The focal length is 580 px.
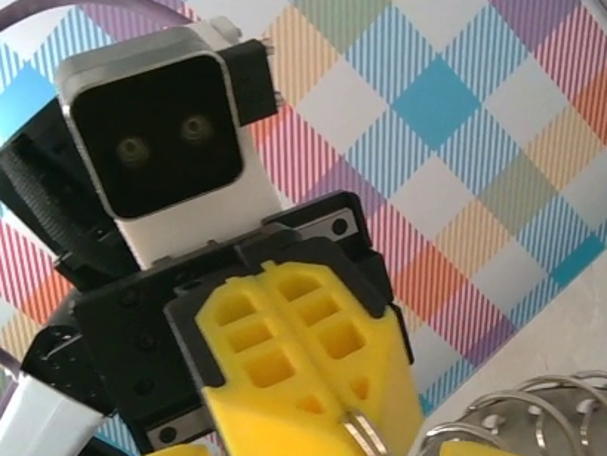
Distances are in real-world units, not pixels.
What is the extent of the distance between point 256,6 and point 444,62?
0.243 meters

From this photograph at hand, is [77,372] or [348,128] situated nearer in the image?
[77,372]

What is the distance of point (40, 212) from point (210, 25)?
0.133m

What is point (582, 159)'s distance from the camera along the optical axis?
0.801 meters

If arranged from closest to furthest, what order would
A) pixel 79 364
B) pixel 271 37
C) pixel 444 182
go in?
pixel 79 364 < pixel 271 37 < pixel 444 182

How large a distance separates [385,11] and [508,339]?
1.654ft

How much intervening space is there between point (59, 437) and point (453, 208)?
0.581 m

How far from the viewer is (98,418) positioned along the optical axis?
350mm

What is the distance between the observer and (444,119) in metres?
0.760

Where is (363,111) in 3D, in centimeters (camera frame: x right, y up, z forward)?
(7.6, 14.7, 74.4)

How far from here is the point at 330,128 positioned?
744 mm

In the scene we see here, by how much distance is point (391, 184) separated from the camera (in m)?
0.774

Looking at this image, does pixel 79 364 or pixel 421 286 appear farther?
pixel 421 286

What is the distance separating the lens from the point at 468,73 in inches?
29.43

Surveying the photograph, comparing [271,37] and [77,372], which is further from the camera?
[271,37]

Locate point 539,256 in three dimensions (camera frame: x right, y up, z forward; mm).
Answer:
(342, -42, 835)

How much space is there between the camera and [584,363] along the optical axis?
0.668m

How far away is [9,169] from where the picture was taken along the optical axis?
0.801 feet

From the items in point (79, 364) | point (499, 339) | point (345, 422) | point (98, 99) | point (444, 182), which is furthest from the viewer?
point (499, 339)

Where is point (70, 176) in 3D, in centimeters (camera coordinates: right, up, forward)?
(-9.5, 2.1, 24.0)

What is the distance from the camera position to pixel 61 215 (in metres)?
0.248

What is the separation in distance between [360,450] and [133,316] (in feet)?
0.286

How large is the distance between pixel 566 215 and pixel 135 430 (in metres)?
0.769
